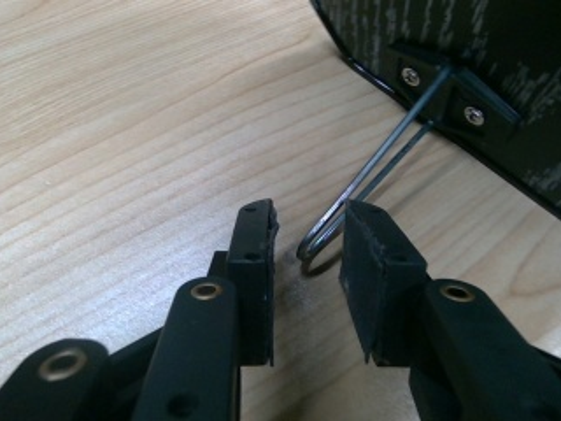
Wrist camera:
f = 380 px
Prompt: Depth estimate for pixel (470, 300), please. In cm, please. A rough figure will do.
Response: 7 cm

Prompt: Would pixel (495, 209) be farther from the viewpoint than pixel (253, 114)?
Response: no

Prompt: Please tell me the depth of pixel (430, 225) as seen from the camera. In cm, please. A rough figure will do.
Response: 12 cm

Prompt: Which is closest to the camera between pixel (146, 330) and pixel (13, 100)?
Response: pixel (146, 330)

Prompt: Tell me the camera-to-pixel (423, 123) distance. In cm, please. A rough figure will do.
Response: 14 cm

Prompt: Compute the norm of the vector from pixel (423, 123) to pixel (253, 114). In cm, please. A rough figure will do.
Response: 6 cm

